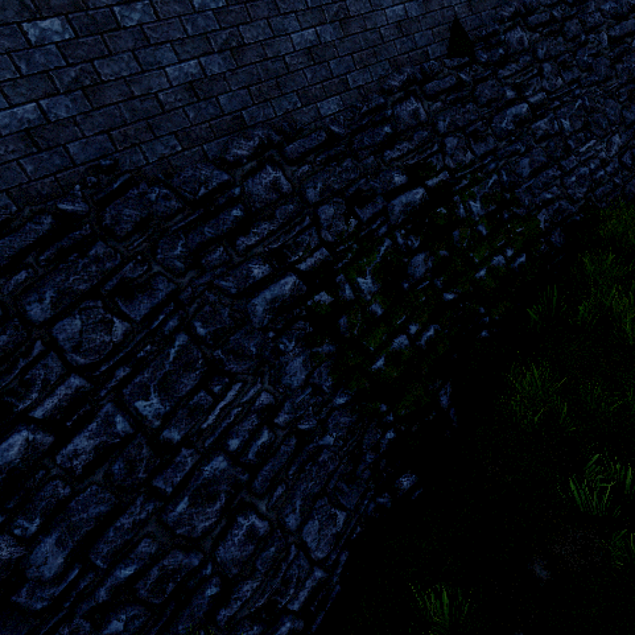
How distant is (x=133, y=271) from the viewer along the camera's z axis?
407cm

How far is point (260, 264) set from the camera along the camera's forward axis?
14.8ft

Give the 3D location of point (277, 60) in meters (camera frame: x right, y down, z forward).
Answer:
(-0.42, -2.86, 4.64)

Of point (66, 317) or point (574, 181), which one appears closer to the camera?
point (66, 317)

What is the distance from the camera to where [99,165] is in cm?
396

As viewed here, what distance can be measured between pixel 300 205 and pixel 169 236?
4.74 ft

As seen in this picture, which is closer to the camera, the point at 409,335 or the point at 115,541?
the point at 115,541

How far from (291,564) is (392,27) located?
6.49m

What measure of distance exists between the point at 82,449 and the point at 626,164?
30.9ft

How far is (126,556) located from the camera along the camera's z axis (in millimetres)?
3940

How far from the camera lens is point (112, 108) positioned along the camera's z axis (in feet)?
13.0

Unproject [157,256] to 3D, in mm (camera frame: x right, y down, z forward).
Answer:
(-1513, -594, 4173)

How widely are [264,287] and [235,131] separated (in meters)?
1.68

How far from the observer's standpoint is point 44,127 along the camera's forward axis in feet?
12.3

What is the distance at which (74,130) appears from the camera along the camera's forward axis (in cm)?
384

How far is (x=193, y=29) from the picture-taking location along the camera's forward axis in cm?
420

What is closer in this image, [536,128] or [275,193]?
[275,193]

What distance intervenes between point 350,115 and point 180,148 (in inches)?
83.8

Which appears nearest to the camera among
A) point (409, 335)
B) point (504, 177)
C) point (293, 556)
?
point (293, 556)

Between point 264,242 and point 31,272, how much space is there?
6.78ft

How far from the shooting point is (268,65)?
4.60m

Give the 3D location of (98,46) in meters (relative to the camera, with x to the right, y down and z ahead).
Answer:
(-1.93, -2.42, 3.85)

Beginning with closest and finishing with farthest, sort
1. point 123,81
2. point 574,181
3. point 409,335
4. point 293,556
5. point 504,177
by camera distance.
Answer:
point 123,81, point 293,556, point 409,335, point 504,177, point 574,181
